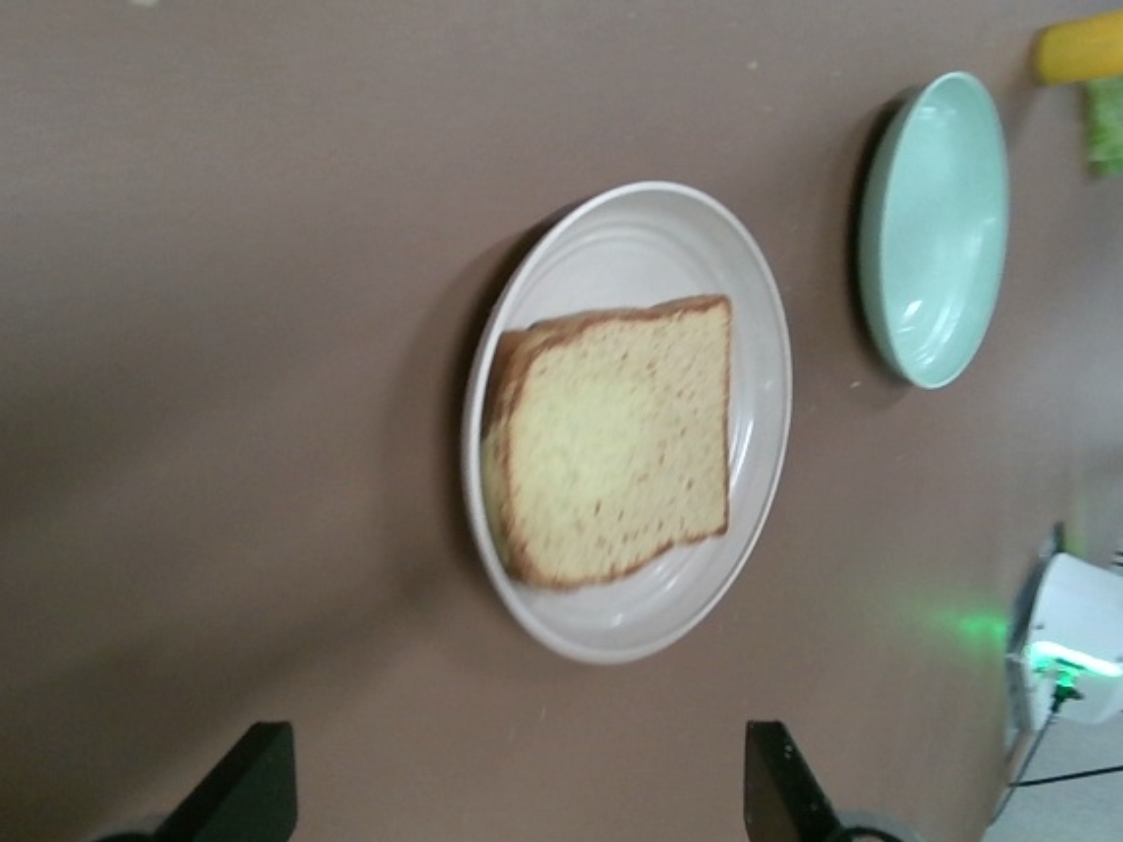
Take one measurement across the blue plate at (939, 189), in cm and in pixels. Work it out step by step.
True size ≈ 19.4 cm
Edges: (934, 81), (934, 386)
Apparent size = 386 − 81 = 305 px
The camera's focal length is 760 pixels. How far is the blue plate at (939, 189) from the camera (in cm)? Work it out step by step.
Depth = focal length × true size ÷ apparent size = 760 × 19.4 ÷ 305 = 48.3 cm
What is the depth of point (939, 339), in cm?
54.4
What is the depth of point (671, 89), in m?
0.33
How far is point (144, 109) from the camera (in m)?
0.20
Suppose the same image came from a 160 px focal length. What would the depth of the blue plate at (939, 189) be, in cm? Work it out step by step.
Depth = focal length × true size ÷ apparent size = 160 × 19.4 ÷ 305 = 10.2 cm
